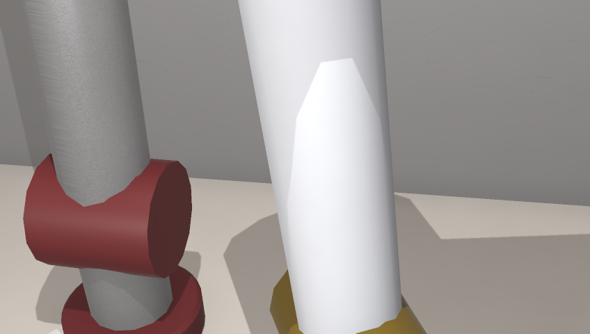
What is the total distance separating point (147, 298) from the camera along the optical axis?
658mm

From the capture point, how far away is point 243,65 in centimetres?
84.4

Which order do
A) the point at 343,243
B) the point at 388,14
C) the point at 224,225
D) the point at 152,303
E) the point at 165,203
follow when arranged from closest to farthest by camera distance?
the point at 343,243, the point at 165,203, the point at 152,303, the point at 388,14, the point at 224,225

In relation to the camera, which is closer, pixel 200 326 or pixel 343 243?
pixel 343 243

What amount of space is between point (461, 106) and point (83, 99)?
1.456 ft

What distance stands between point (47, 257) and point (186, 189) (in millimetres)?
133

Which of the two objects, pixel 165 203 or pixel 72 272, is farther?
pixel 72 272

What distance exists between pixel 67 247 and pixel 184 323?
0.14 metres

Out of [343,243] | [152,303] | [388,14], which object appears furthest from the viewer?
[388,14]

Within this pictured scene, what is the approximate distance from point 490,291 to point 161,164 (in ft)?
1.20

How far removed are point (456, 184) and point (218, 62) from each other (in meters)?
0.32

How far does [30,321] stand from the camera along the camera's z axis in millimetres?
734

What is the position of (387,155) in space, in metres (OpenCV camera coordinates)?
(0.051, -0.006, 0.398)

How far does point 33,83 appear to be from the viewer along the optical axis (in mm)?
915

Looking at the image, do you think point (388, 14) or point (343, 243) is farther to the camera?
point (388, 14)

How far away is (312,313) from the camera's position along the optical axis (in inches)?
17.56

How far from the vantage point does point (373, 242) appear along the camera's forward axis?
412 mm

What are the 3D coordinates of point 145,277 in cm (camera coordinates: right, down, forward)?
(-13.4, 9.9, 64.7)

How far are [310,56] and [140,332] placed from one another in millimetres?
412

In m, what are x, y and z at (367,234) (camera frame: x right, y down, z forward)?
(0.041, 0.038, 0.406)

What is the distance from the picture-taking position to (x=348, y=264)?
1.356ft

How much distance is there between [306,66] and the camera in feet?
1.13

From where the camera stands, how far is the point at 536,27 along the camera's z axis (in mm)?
756
